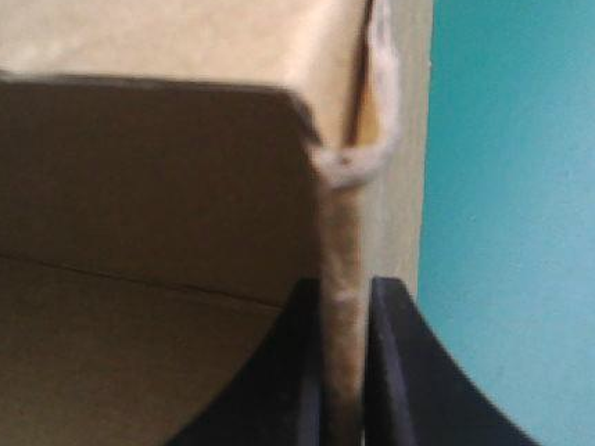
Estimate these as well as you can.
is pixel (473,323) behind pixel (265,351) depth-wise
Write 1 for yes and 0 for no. 1
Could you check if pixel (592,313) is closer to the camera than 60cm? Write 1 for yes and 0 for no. 1
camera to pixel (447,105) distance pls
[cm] About 30.6cm.
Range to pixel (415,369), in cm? About 9.0cm.
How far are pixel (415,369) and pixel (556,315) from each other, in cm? About 18.3cm.
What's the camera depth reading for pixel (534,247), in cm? About 26.7cm.
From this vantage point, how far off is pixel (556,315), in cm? About 25.3cm.
